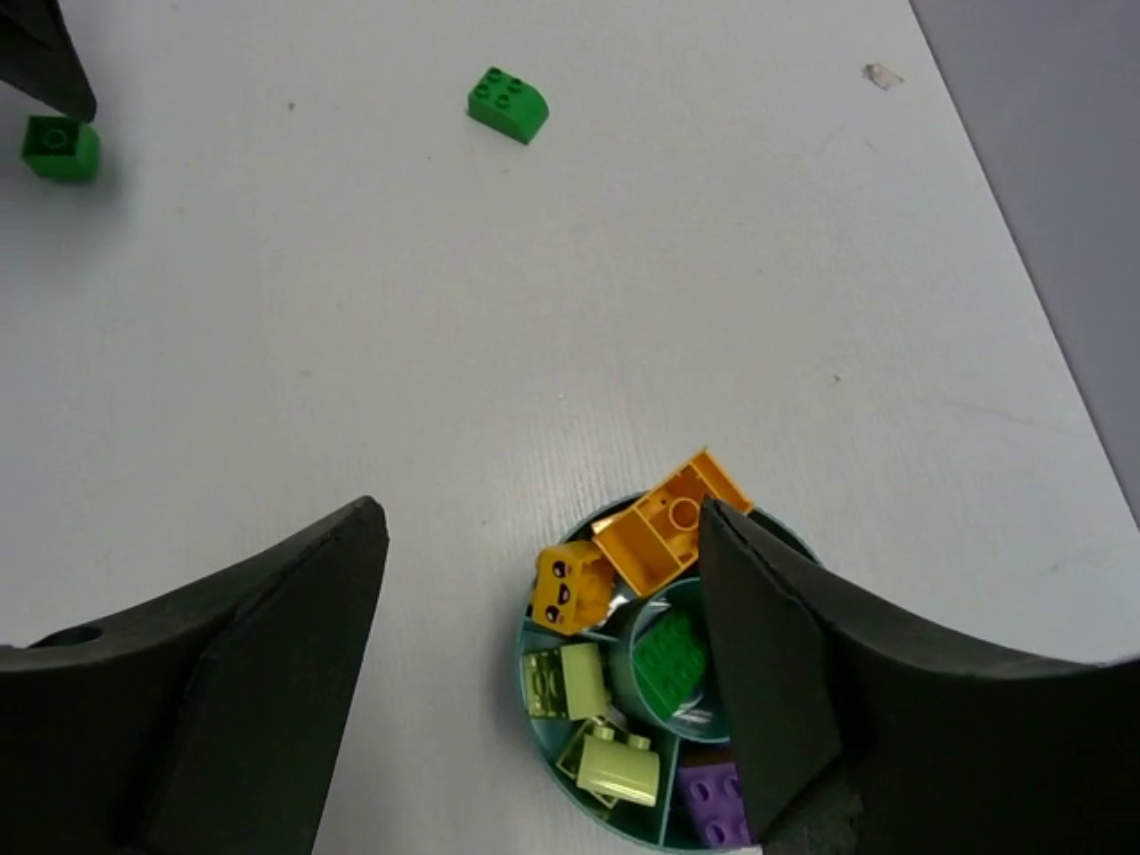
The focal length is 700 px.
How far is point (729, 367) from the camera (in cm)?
44.5
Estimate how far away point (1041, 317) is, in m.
0.480
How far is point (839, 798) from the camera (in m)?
0.074
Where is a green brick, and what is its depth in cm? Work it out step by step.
Position in the image: (508, 105)
Endpoints: (474, 87), (542, 122)
Size in pixels = sqrt((542 - 474)^2 + (122 - 87)^2) = 76 px
Physical size: about 5.1 cm
Depth = focal length * physical size / size in pixels = 700 * 5.1 / 76 = 47.0 cm
